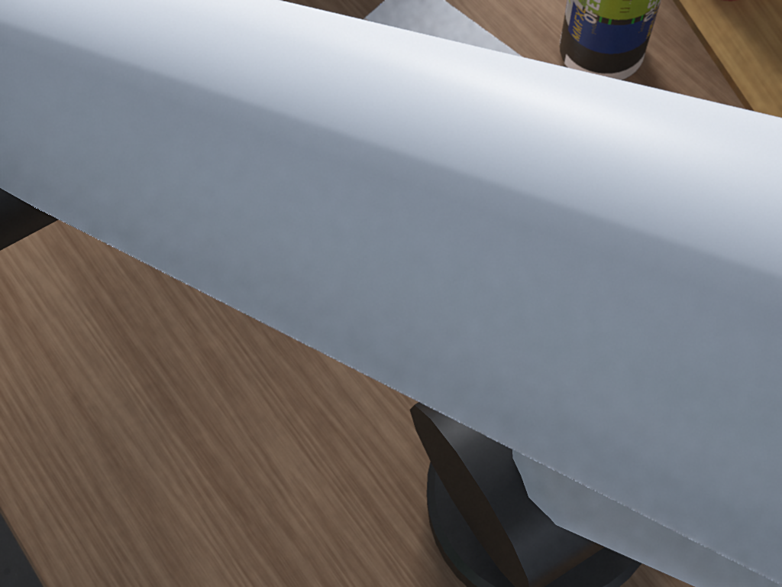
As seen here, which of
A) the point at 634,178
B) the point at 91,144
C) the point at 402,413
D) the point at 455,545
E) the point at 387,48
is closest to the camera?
the point at 634,178

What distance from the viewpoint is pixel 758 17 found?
64.2cm

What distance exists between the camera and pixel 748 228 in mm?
133

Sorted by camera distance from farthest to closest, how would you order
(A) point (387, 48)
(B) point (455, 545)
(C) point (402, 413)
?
(C) point (402, 413)
(B) point (455, 545)
(A) point (387, 48)

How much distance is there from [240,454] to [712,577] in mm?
352

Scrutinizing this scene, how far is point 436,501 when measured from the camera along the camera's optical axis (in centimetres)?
50.1

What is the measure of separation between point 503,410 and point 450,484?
281 millimetres

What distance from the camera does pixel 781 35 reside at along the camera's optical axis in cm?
63.6

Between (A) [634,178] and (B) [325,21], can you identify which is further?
(B) [325,21]

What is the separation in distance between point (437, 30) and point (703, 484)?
516 millimetres

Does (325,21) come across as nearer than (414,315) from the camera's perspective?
No

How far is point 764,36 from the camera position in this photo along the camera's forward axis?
2.087 feet

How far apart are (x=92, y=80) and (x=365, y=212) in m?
0.080

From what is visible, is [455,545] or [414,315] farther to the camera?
[455,545]

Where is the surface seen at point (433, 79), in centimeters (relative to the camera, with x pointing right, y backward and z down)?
(0.7, -17.1, -3.6)

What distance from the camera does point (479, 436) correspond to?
376mm

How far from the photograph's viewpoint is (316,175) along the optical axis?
0.570 feet

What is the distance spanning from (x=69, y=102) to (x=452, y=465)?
23.3 centimetres

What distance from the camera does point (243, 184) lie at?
18.3 cm

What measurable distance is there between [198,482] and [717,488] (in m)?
0.442

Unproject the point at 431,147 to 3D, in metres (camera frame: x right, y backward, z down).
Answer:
(0.007, -0.162, -0.023)

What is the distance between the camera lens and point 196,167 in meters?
0.191

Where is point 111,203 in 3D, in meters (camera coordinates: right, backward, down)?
(-0.058, -0.213, -0.019)
